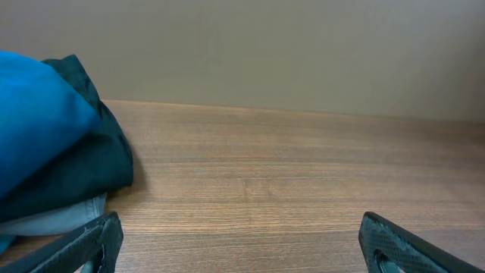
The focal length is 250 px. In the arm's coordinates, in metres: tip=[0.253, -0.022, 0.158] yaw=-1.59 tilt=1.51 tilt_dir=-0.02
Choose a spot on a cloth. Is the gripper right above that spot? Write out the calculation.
Cloth: at (48, 117)
Spot straight below the gripper: below the image
Offset right in the image ≈ -0.184 m
Offset up in the image ≈ 0.145 m
Image right, in the arm's axes = (cos(yaw), sin(yaw)) = (cos(-1.59), sin(-1.59)) = (-0.019, -1.000)
Image up, in the arm's axes = (-sin(yaw), cos(yaw)) = (1.000, -0.019)
Move = offset right × image right + offset up × image up = -0.184 × (-0.019, -1.000) + 0.145 × (1.000, -0.019) = (0.148, 0.181) m
New position = tip + move = (0.253, -0.022) + (0.148, 0.181) = (0.401, 0.159) m
Distance to move = √(0.148² + 0.181²) = 0.234 m
Lined up (within 0.02 m)? 0.234 ≥ 0.02, so no
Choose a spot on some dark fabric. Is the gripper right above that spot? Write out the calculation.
Dark fabric: at (89, 171)
Spot straight below the gripper: below the image
Offset right in the image ≈ -0.160 m
Offset up in the image ≈ 0.153 m
Image right, in the arm's axes = (cos(yaw), sin(yaw)) = (cos(-1.59), sin(-1.59)) = (-0.019, -1.000)
Image up, in the arm's axes = (-sin(yaw), cos(yaw)) = (1.000, -0.019)
Move = offset right × image right + offset up × image up = -0.160 × (-0.019, -1.000) + 0.153 × (1.000, -0.019) = (0.156, 0.157) m
New position = tip + move = (0.253, -0.022) + (0.156, 0.157) = (0.409, 0.135) m
Distance to move = √(0.156² + 0.157²) = 0.221 m
Lined up (within 0.02 m)? 0.221 ≥ 0.02, so no
